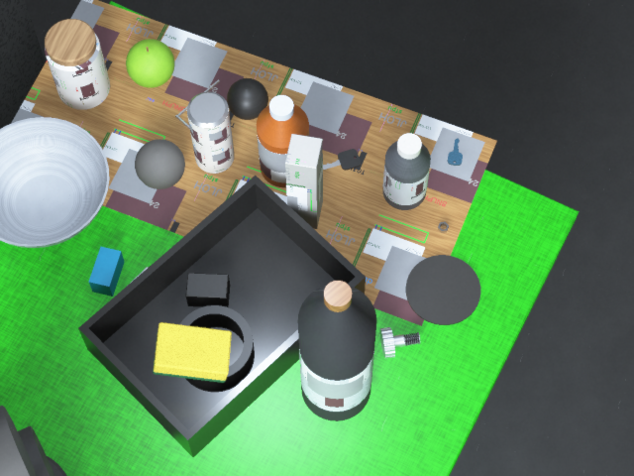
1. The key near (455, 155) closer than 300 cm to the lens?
Yes
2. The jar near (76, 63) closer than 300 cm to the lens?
Yes
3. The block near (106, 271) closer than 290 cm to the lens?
Yes
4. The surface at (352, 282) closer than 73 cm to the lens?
No
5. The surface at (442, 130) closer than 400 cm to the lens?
Yes
